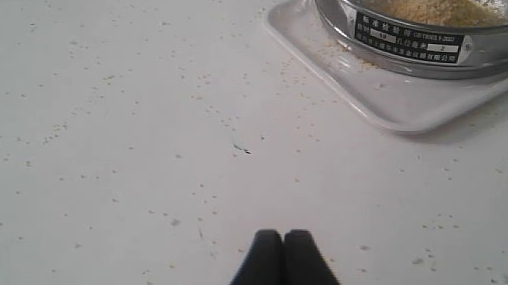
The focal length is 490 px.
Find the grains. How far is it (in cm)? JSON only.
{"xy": [439, 6], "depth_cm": 37.6}
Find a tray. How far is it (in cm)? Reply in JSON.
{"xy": [407, 101], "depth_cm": 34.4}
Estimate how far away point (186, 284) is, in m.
0.247
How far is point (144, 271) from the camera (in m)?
0.253
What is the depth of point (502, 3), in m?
0.411
